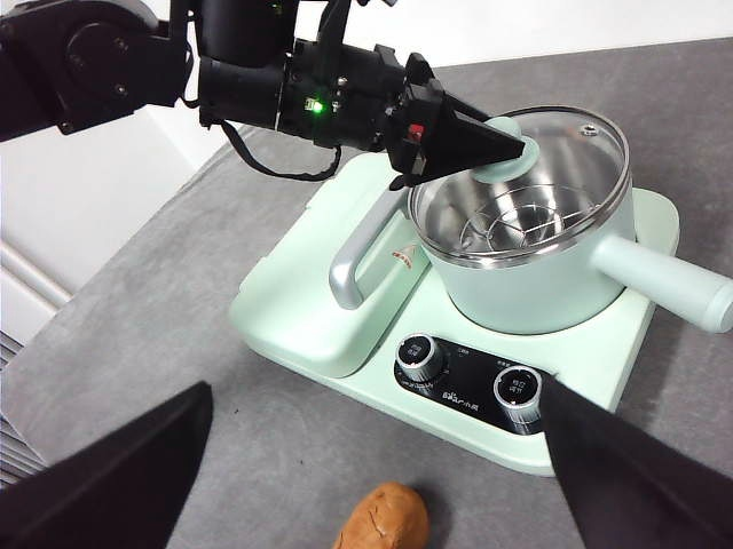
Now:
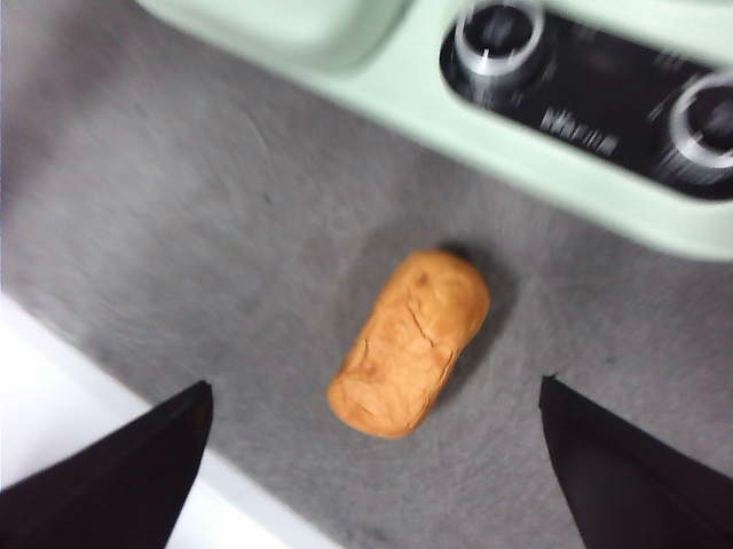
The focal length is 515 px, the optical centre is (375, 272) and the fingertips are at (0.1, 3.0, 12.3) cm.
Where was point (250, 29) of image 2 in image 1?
[301, 355]
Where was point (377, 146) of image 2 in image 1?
[371, 424]
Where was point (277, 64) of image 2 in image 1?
[315, 376]
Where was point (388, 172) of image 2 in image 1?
[377, 440]
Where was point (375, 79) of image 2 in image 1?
[363, 380]
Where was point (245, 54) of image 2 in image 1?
[299, 370]
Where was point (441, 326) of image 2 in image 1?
[387, 523]
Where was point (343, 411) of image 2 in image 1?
out of view
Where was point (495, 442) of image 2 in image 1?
out of view
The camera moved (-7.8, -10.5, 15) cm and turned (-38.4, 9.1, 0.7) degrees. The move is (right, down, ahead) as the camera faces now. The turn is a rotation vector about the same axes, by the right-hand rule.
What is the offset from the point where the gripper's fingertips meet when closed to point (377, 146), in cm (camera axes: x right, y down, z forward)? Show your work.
Match in image 1: (371, 424)
Lens distortion: small
With the camera's turn undone = (371, 424) rotated by (38.4, -9.1, -0.7) degrees = (283, 64)
Shift in x = 283 - 377 = -94 px
Pixels from centre = 283 - 375 = -92 px
Depth = (focal length · move right - pixels from centre · move ahead) / shift = (515 · (-7.8) - (-92) · 15) / (-94) = (-4017 - (-1380)) / (-94) = -2637 / (-94) = 28.1 cm
Right of the camera = (x - centre x) · depth / focal length = (377 - 375) · 28.1 / 515 = 0.1 cm
Down from the camera = (y - centre y) · depth / focal length = (146 - 272) · 28.1 / 515 = -6.9 cm
From the fingertips = (right, down, depth) - fingertips = (0.1, -6.9, 28.1) - (0.1, 3.0, 12.3) = (0.0, -9.9, 15.8) cm
Would closing now pinch that exact spot? no
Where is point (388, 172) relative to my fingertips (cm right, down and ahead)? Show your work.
Match in image 1: (377, 440)
Lens distortion: small
With the camera's turn undone = (377, 440) rotated by (38.4, -9.1, -0.7) degrees = (291, 81)
Shift in x = 291 - 388 = -97 px
Pixels from centre = 291 - 375 = -84 px
Depth = (focal length · move right - pixels from centre · move ahead) / shift = (515 · (-7.8) - (-84) · 15) / (-97) = (-4017 - (-1260)) / (-97) = -2757 / (-97) = 28.4 cm
Right of the camera = (x - centre x) · depth / focal length = (388 - 375) · 28.4 / 515 = 0.7 cm
Down from the camera = (y - centre y) · depth / focal length = (172 - 272) · 28.4 / 515 = -5.5 cm
From the fingertips = (right, down, depth) - fingertips = (0.7, -5.5, 28.4) - (0.1, 3.0, 12.3) = (0.6, -8.5, 16.1) cm
Would closing now pinch that exact spot? no
